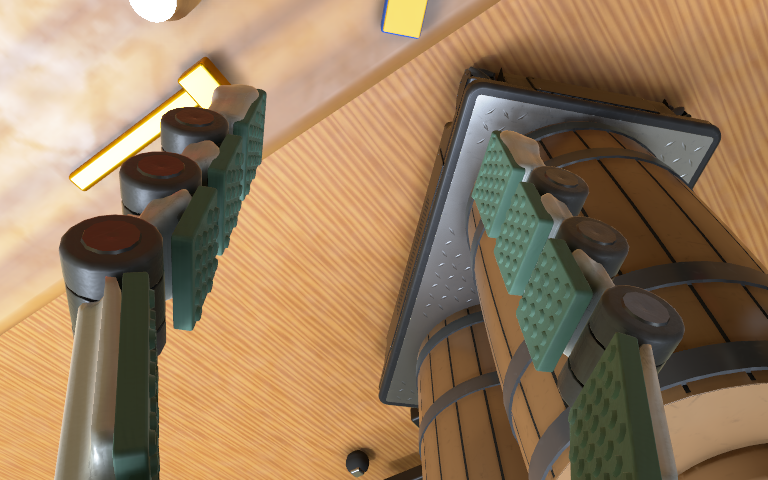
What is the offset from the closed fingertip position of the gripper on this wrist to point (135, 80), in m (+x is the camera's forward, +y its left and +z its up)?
(0.177, 0.143, 0.075)

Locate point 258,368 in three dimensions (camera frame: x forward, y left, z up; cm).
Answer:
(153.8, 34.5, -35.3)

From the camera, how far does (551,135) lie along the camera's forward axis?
937 millimetres

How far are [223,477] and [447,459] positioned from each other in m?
1.14

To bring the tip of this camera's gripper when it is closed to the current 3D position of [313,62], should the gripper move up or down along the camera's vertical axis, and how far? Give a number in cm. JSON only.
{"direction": "up", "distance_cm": 8.5}

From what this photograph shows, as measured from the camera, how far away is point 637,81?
1098 mm

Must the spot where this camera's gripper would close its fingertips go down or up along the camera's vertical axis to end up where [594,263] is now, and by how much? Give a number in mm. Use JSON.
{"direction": "down", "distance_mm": 22}

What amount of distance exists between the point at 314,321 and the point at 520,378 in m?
0.84

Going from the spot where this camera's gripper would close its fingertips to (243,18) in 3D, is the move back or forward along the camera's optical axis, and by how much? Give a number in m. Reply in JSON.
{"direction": "forward", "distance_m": 0.159}

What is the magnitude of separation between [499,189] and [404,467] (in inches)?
72.34

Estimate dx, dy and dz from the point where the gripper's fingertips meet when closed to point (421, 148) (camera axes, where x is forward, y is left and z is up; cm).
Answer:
(102.0, -8.0, 17.3)

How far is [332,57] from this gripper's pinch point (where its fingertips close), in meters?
0.20

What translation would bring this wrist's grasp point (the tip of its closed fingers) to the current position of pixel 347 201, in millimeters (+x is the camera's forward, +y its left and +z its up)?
(1089, 79, 68)

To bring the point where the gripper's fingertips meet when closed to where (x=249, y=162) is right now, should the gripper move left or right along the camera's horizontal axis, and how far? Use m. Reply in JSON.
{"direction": "left", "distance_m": 0.032}

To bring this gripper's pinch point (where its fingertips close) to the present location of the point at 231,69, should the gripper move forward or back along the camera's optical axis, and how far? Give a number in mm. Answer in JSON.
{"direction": "forward", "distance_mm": 175}

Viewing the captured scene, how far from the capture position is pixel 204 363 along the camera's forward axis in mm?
1521

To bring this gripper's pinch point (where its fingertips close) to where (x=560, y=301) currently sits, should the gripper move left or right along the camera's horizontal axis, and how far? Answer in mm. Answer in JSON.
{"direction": "right", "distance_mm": 36}

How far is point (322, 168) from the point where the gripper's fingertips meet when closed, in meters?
1.06

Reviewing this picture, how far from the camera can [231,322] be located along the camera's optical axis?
56.57 inches

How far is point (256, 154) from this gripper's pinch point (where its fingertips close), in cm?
3.4
